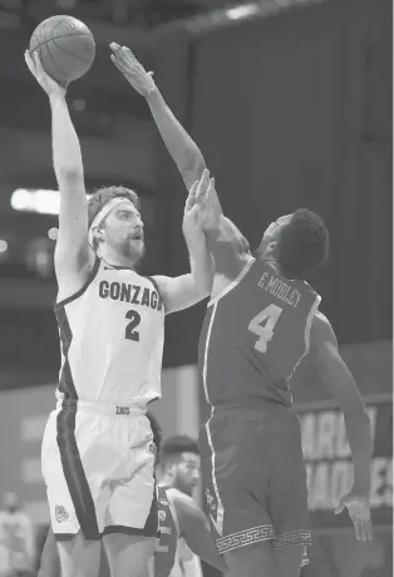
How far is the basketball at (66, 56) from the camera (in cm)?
840.4
